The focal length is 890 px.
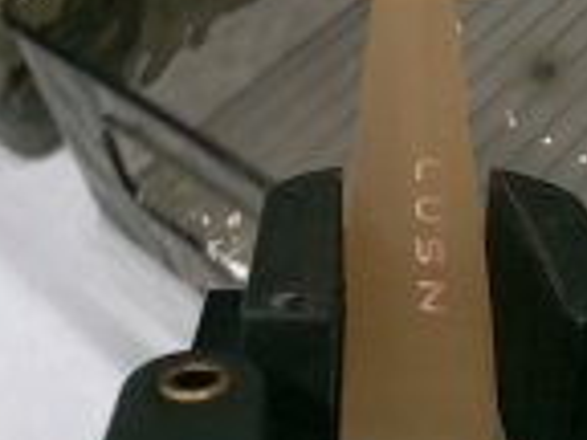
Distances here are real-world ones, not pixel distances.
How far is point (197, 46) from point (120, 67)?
2.9 centimetres

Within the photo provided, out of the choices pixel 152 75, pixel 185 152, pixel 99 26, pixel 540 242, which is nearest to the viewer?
pixel 540 242

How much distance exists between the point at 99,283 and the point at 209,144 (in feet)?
0.308

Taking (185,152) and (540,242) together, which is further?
(185,152)

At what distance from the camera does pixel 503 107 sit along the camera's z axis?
27.2 cm

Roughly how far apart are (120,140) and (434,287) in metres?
0.134

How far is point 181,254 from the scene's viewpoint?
0.231 metres

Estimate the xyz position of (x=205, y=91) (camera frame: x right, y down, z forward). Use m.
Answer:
(-0.028, -0.041, 0.282)

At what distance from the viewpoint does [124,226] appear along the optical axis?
9.99 inches

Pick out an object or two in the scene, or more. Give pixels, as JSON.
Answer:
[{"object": "orange spoon", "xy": [409, 238]}]

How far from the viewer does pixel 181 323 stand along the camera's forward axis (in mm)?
240

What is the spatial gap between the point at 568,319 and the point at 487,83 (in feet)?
0.715

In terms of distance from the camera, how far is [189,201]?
0.683ft

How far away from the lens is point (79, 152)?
9.37 inches

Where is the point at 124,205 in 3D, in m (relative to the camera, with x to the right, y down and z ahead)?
(-0.045, -0.004, 0.239)

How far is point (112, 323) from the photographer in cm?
24.4

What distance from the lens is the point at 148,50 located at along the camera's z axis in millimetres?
255
